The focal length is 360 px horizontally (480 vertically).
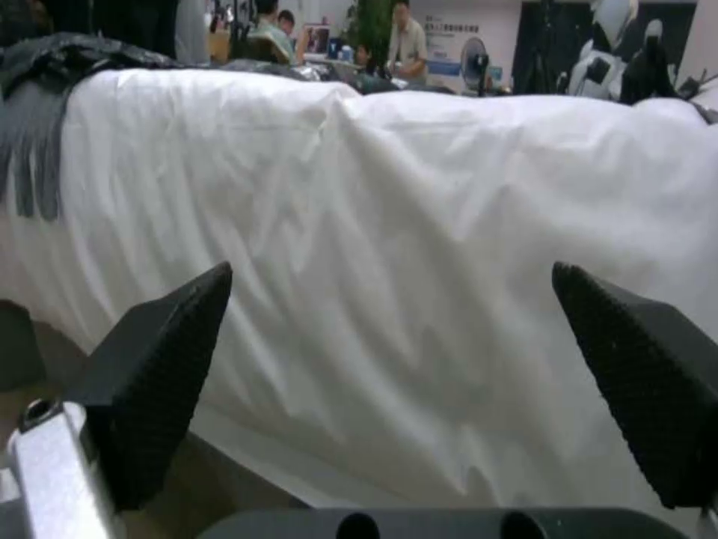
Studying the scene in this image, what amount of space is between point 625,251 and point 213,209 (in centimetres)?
31.1

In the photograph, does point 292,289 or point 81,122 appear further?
point 81,122

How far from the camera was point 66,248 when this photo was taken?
0.444 metres

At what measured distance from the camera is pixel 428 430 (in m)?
0.270

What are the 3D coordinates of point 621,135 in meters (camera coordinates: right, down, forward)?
(0.165, -0.063, 0.230)

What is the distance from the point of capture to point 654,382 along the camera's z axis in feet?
0.271

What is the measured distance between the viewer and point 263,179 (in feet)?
1.016

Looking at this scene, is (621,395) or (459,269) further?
(459,269)

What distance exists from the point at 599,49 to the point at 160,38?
81.37 inches

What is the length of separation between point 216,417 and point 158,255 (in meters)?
0.134

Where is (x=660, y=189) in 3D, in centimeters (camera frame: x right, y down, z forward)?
(17.7, -3.5, 21.4)

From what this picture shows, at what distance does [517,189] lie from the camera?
23.9 cm

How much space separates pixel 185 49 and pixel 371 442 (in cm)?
179.8

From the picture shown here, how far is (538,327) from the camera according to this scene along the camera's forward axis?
230 millimetres

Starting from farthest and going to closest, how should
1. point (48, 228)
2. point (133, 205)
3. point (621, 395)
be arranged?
point (48, 228)
point (133, 205)
point (621, 395)

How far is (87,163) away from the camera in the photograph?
1.338 ft

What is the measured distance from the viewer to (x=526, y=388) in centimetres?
23.5

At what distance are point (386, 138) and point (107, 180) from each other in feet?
1.032

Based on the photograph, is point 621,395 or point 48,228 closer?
point 621,395

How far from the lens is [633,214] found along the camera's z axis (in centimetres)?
21.5

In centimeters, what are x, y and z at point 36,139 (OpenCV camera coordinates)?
(-41.2, -12.3, 45.9)

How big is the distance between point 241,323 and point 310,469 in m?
0.113

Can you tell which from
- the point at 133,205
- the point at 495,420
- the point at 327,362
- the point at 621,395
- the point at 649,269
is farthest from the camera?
the point at 133,205
